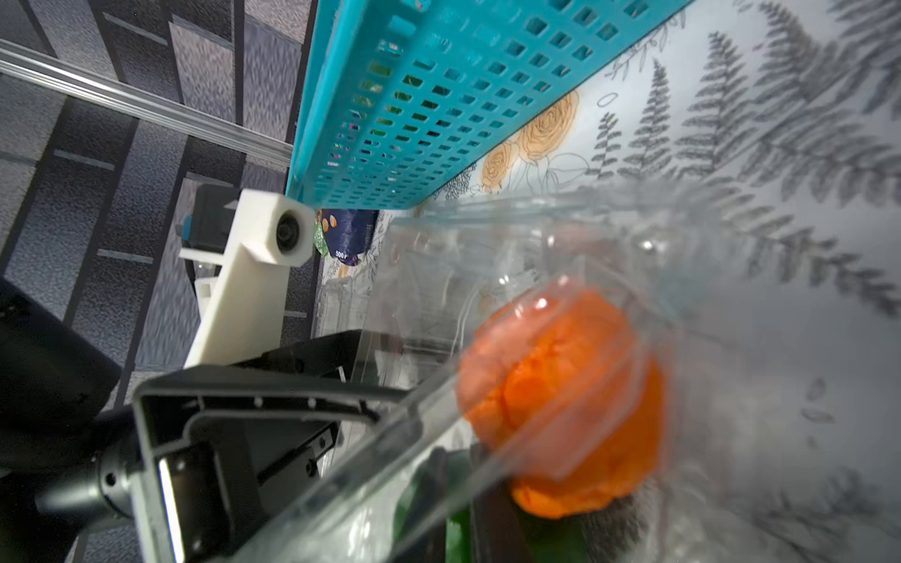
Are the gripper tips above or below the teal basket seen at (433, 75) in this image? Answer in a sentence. In the image, the gripper tips are below the teal basket seen at (433, 75).
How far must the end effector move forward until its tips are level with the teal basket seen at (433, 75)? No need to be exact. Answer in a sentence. Along the gripper's pointing direction, the teal basket seen at (433, 75) lies ahead of the fingertips by 3 in.
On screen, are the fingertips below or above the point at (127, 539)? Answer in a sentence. In the picture, the fingertips are above the point at (127, 539).
